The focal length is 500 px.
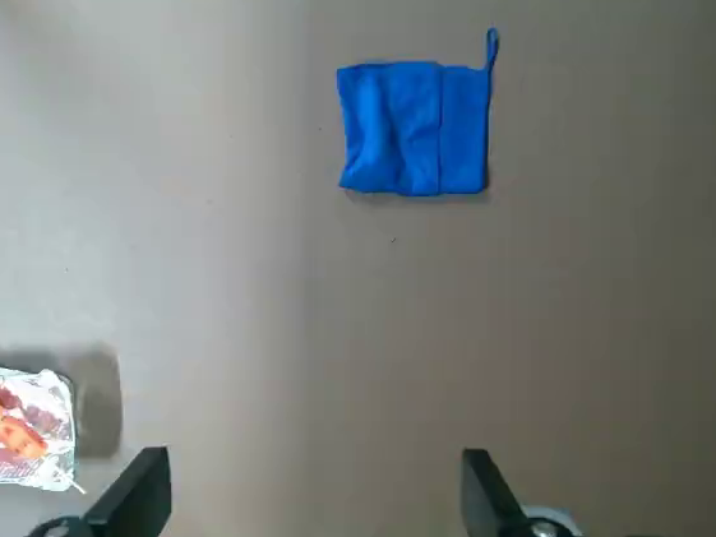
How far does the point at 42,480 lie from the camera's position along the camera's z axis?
62.7 centimetres

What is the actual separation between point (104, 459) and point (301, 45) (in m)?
0.575

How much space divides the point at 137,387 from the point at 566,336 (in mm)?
542

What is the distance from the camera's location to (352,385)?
0.619m

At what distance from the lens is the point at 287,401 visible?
0.620 meters

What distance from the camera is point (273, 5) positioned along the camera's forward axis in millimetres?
553

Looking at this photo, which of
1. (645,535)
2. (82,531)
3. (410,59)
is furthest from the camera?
(645,535)

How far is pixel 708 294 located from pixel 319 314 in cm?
47.7

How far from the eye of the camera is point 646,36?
0.564 meters

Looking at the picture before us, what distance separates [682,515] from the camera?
653 mm

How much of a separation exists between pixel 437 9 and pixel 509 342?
0.398 metres

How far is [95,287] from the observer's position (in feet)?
1.952

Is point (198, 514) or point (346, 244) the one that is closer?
point (346, 244)

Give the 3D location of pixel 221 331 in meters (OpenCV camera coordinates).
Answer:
(-0.169, 0.078, 0.606)

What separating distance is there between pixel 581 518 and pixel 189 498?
521 millimetres

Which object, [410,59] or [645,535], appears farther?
[645,535]

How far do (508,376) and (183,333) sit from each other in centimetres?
41.0

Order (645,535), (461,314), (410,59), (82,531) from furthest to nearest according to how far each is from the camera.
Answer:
(645,535) > (461,314) > (410,59) > (82,531)

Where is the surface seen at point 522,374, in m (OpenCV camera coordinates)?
(0.206, 0.133, 0.621)

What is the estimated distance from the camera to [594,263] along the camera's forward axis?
60.2cm

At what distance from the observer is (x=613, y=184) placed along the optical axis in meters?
0.588

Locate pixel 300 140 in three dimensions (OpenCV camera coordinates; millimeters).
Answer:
(-67, -148, 576)
